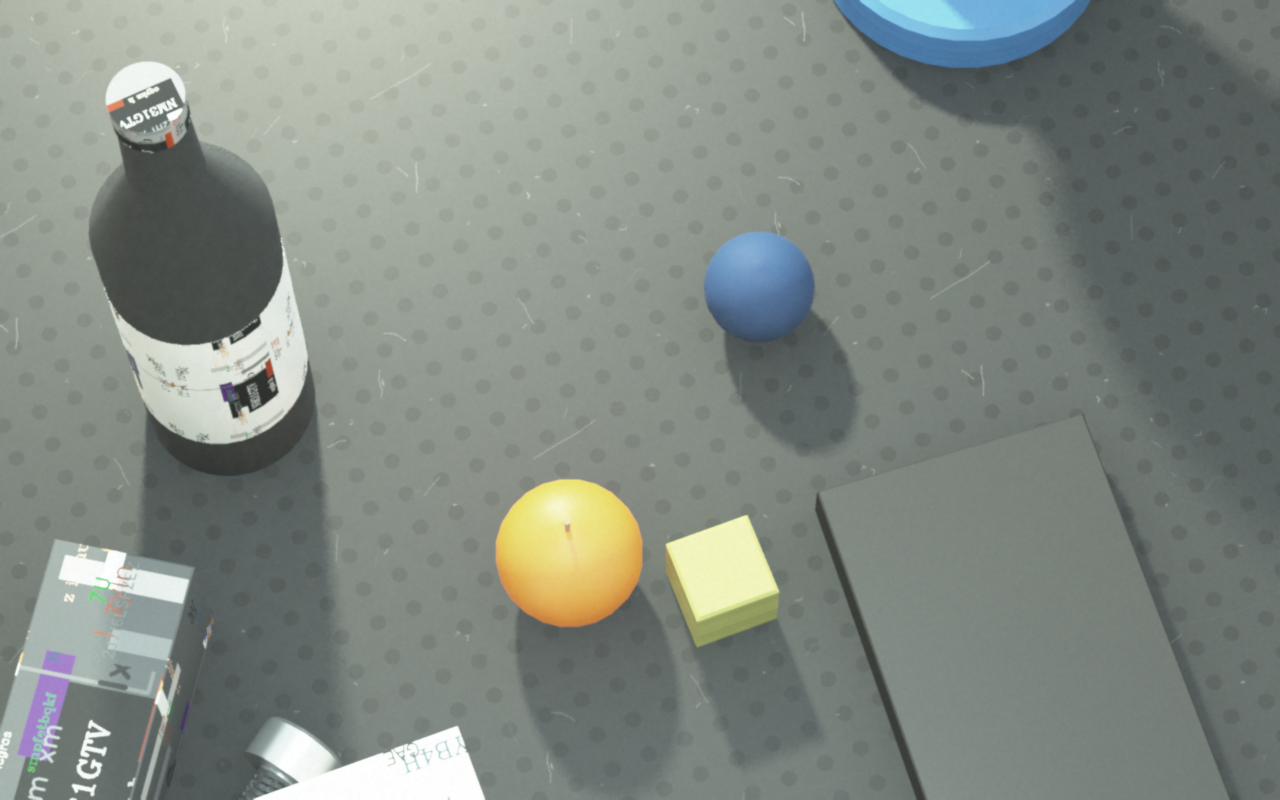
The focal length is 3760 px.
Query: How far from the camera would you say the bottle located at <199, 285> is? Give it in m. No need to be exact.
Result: 1.5 metres
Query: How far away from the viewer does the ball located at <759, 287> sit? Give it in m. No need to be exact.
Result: 1.7 metres
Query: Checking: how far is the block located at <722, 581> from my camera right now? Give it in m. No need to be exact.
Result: 1.6 metres
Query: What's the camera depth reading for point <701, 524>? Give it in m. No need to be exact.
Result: 1.7 metres
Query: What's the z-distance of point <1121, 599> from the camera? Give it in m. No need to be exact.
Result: 1.6 metres
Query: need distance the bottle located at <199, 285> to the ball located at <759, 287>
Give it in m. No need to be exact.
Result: 0.3 metres
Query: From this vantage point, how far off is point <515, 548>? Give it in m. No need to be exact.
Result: 1.6 metres
